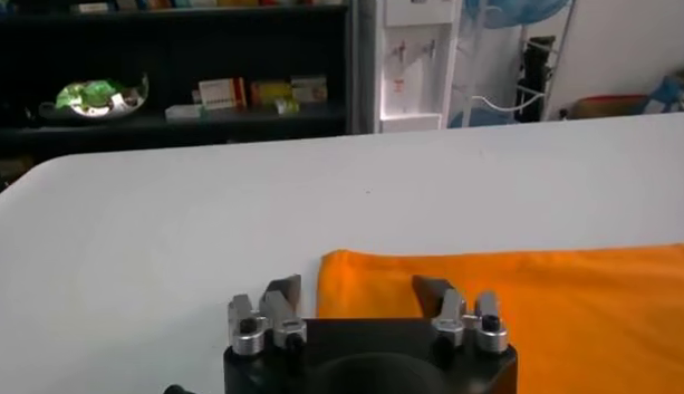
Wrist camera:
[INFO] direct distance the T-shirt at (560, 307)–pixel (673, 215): 0.15 m
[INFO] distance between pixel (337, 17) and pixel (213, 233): 1.39 m
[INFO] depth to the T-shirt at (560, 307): 0.21 m
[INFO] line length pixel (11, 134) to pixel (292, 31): 1.10 m
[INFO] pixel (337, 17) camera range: 1.45 m
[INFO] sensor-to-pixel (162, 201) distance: 0.32 m
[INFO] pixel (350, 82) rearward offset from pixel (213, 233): 1.14 m
